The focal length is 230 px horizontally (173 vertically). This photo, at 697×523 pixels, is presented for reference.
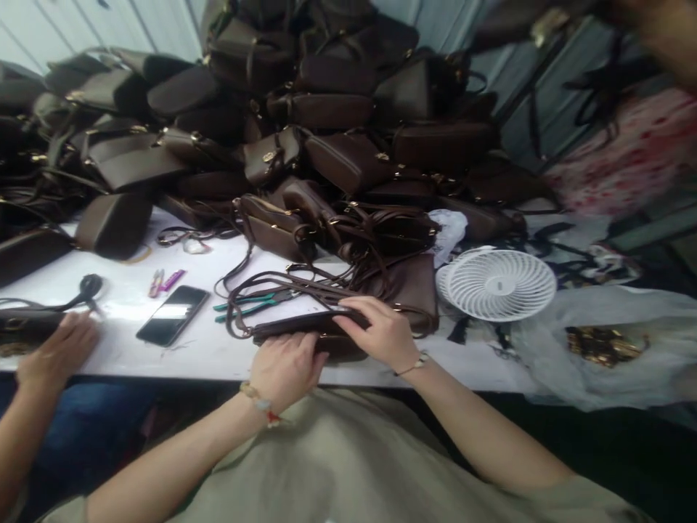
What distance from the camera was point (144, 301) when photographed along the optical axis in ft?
1.512

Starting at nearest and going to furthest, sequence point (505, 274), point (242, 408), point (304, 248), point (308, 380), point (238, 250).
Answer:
point (242, 408)
point (308, 380)
point (505, 274)
point (304, 248)
point (238, 250)

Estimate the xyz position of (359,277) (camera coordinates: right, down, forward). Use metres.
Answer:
(0.022, 0.049, 0.527)

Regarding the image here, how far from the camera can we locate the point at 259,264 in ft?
1.847

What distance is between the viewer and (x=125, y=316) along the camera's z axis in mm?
433

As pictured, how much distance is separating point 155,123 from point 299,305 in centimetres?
88.7

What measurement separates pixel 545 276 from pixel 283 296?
1.563ft

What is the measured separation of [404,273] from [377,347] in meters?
0.249

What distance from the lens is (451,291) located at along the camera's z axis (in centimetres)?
42.7

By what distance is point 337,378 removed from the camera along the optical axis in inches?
17.00

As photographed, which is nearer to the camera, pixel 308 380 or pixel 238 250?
pixel 308 380

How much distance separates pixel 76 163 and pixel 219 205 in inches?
15.06

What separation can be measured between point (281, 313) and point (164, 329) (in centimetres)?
24.2

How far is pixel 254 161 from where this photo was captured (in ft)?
1.916

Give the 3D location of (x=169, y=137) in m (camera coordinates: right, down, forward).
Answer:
(-0.460, -0.426, 0.534)

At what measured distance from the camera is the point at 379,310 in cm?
31.9

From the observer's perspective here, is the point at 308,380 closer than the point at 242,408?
No

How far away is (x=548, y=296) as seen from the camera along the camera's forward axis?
0.428 meters

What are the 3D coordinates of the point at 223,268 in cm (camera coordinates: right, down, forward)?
(-31.7, 2.2, 54.6)

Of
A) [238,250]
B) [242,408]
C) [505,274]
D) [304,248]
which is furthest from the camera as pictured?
[238,250]

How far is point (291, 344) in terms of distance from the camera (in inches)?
12.39

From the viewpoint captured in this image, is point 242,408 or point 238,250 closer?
point 242,408

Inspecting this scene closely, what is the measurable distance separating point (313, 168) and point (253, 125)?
0.377 m
